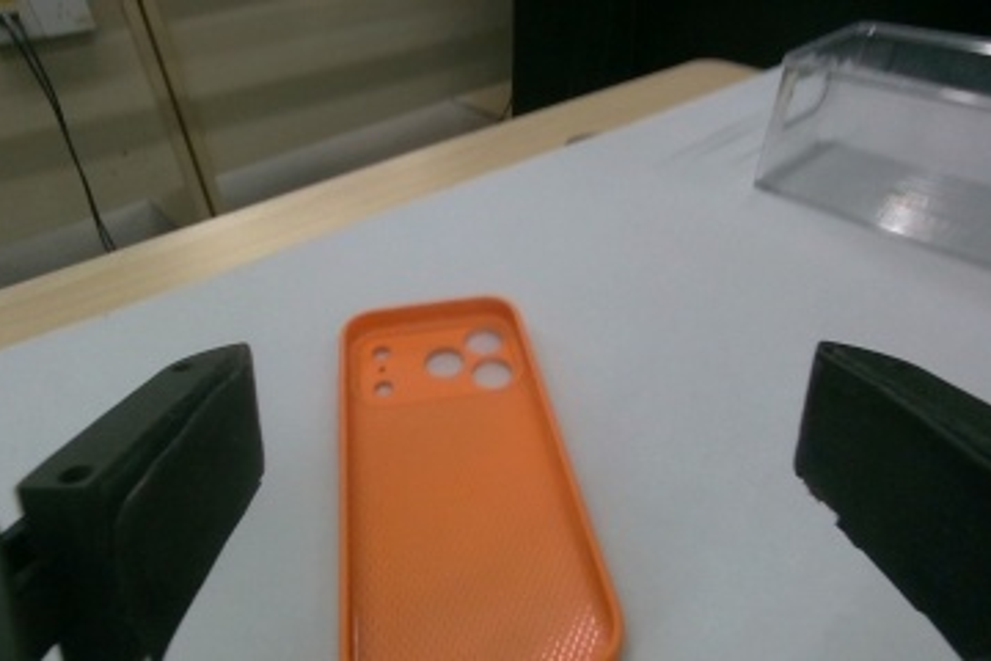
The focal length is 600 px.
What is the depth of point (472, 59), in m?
1.718
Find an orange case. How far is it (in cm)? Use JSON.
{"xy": [474, 582], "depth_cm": 17.6}
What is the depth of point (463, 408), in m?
0.228
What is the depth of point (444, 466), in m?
0.209
